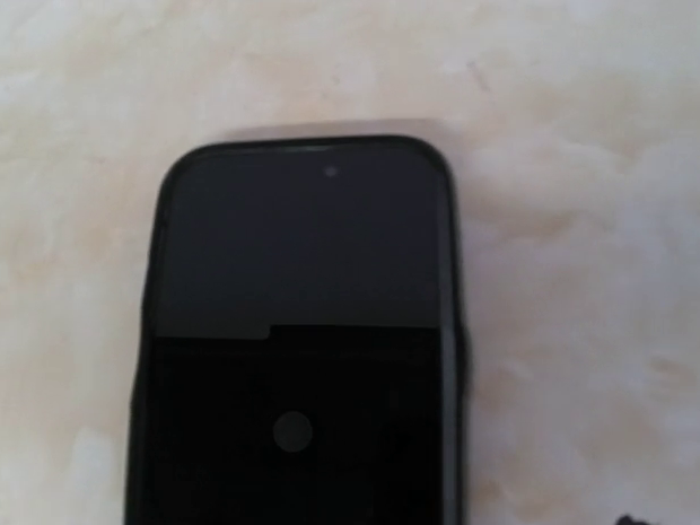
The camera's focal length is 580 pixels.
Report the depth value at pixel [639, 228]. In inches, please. The depth is 5.7 in.
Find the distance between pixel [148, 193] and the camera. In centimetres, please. It's 15.7 cm away.
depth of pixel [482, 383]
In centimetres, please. 13.5 cm, roughly.
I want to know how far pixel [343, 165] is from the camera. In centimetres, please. Approximately 14.1 cm.
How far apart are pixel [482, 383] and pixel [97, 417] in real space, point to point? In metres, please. Roughly 0.098 m.
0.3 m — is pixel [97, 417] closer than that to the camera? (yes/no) Yes
